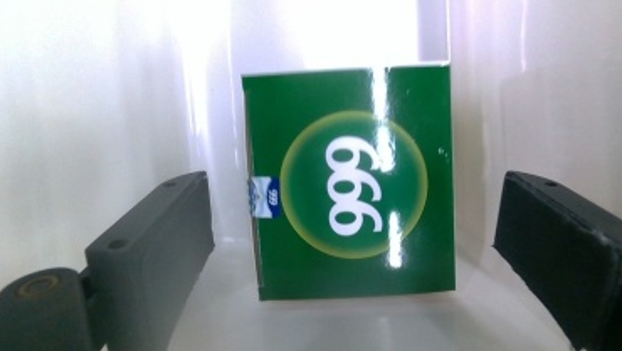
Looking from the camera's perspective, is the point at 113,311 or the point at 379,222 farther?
the point at 379,222

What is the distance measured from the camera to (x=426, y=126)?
0.426 feet

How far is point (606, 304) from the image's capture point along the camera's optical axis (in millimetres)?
64

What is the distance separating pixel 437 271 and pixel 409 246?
15mm

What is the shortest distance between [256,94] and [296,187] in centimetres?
3.7

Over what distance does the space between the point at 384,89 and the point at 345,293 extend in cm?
7.7

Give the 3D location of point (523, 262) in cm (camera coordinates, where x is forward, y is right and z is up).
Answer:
(8.7, 5.2, -2.1)

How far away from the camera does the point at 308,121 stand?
13.2 centimetres

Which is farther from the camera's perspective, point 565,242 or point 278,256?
point 278,256

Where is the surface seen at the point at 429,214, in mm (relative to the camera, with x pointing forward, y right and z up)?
(133, 44, -14)

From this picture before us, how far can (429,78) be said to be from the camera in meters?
0.128

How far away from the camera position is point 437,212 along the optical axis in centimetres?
13.3

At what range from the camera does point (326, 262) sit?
0.138 metres

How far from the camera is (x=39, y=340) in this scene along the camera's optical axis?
53 millimetres

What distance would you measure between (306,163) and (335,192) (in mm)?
15

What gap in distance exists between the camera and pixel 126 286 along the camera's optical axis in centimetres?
6.6

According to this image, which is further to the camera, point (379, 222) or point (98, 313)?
point (379, 222)

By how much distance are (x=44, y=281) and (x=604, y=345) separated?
0.101 meters

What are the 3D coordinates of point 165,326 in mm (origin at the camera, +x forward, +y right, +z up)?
(75, -29, -31)

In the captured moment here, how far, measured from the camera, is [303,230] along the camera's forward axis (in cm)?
13.7
